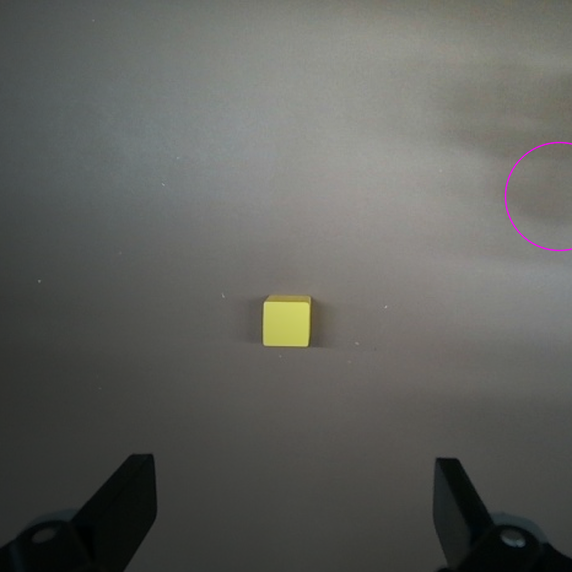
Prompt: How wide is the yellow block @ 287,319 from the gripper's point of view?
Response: About 5 cm.

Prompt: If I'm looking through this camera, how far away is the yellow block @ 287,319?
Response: Roughly 52 cm.

